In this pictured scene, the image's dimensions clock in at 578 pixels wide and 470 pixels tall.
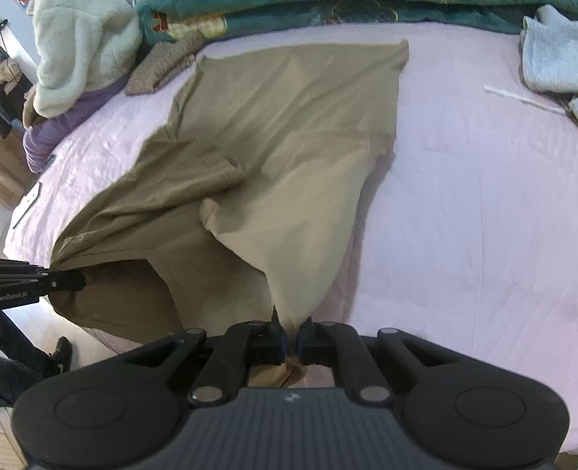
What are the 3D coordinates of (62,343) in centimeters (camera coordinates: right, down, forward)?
(-93.5, 43.5, 83.0)

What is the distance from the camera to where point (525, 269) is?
0.671 ft

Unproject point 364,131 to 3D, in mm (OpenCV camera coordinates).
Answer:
(90, -124, 317)

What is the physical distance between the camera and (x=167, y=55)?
584 millimetres

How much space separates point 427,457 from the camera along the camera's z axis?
3.4 cm

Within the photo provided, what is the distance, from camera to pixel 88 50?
524 millimetres

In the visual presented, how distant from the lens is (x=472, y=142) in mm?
291

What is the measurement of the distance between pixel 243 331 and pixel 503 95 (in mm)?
501

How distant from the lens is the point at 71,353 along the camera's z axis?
2.757ft

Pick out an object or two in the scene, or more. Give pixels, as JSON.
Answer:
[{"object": "pale fleece", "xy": [79, 50]}]

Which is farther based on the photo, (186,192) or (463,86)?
(463,86)

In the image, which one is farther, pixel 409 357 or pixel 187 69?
pixel 187 69

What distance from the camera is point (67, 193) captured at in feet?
1.57

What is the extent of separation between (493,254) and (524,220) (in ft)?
0.22

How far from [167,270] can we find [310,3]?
2.202 ft

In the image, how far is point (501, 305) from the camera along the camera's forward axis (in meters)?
0.20

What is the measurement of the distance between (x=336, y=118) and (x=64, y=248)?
0.34 m
